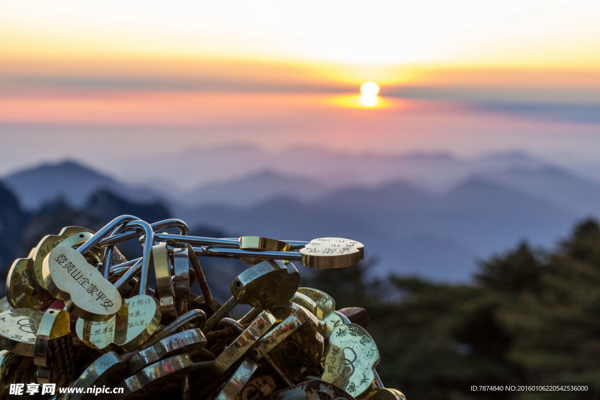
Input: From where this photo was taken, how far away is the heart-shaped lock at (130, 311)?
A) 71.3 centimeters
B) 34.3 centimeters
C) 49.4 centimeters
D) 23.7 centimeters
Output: A)
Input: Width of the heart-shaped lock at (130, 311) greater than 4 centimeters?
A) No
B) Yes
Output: B)
